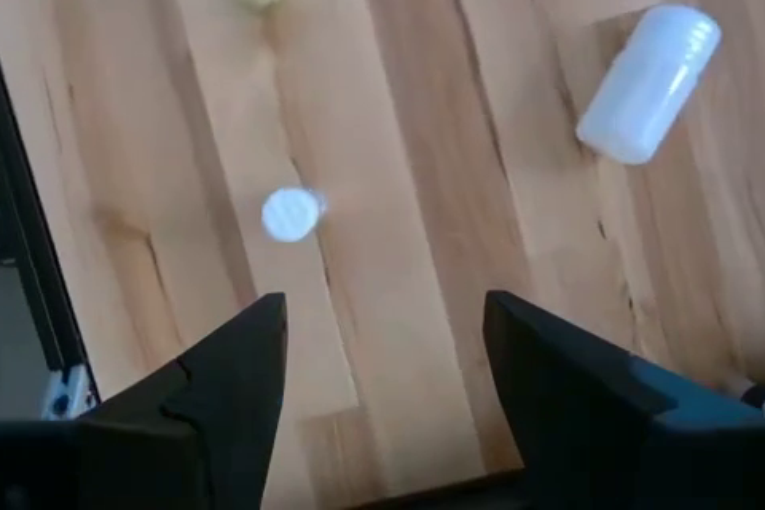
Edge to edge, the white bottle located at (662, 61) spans three centimetres.
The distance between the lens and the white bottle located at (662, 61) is twenty-one centimetres.
